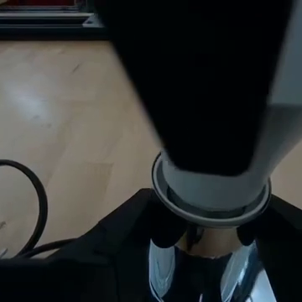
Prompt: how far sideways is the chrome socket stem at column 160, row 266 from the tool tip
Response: Left 0.6 inches

